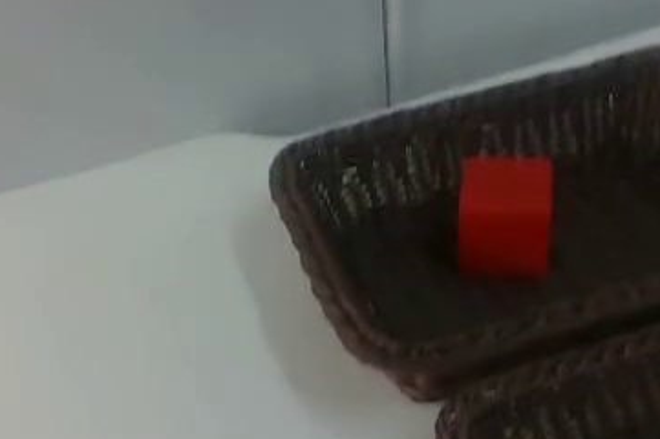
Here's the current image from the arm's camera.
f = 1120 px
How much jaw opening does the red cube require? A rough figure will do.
Approx. 5 centimetres.
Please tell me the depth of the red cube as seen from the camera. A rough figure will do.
Approx. 61 centimetres.
